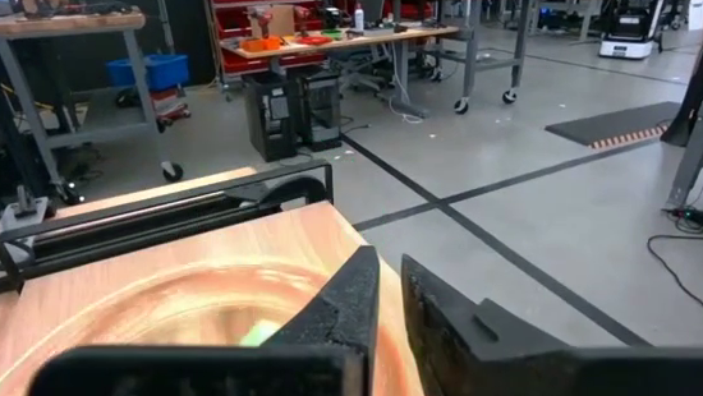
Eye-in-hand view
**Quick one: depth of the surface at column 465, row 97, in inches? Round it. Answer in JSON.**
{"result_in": 131}

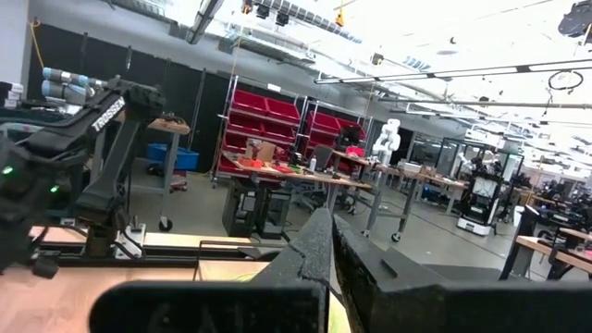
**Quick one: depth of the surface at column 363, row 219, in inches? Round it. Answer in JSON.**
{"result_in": 160}

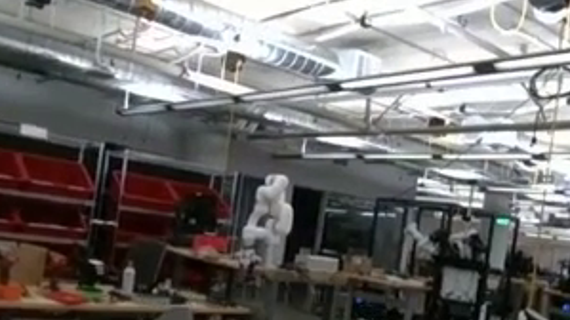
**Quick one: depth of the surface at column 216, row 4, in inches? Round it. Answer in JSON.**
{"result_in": 184}

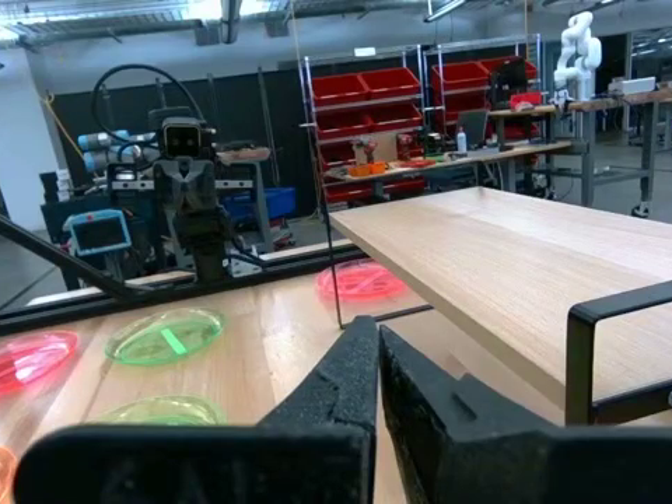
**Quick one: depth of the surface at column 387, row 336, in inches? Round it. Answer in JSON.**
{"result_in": 4}

